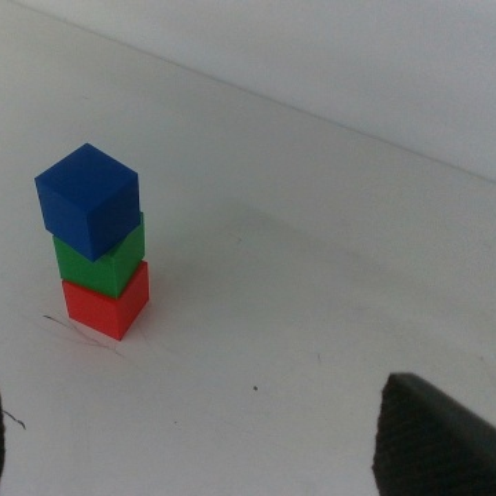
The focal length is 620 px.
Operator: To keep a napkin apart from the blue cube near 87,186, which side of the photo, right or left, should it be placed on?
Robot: right
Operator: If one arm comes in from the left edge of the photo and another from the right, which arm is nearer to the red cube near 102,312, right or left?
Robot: left
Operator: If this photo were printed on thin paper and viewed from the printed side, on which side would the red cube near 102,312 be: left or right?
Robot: left
